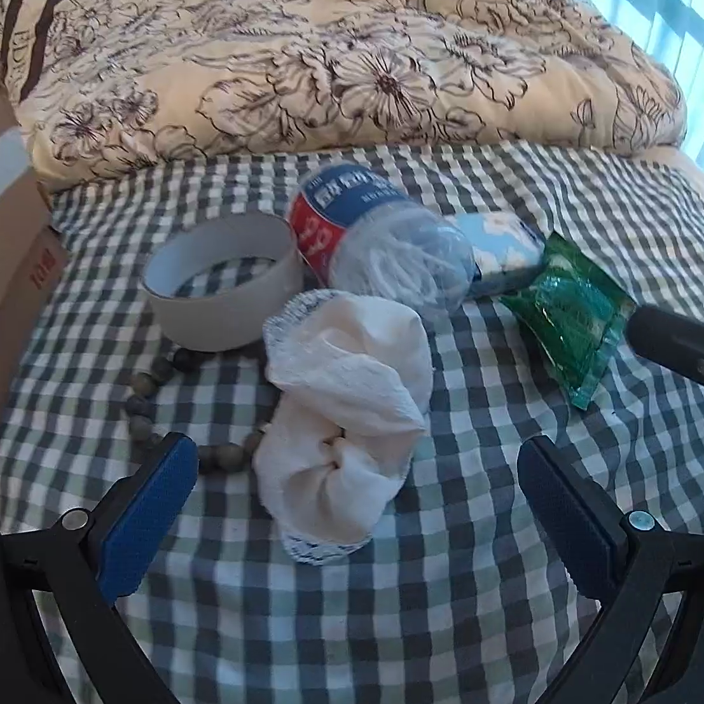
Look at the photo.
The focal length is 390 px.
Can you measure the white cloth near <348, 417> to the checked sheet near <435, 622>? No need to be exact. 8 centimetres.
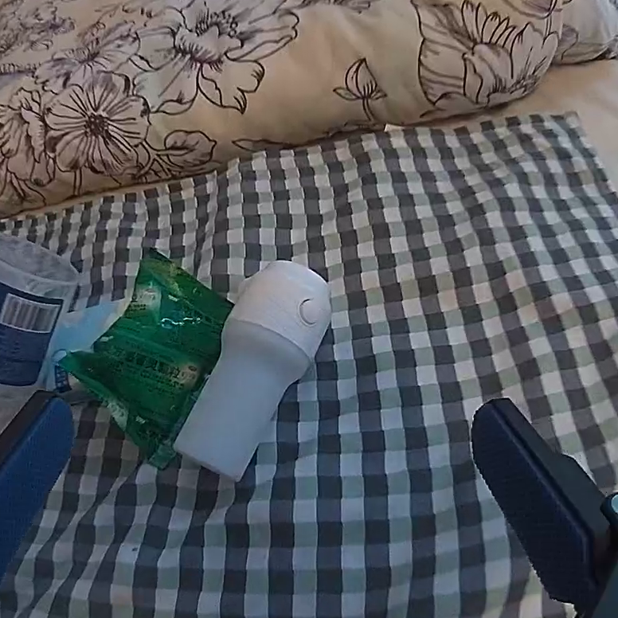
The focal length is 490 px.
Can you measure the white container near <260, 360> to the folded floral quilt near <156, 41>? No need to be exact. 27 centimetres.
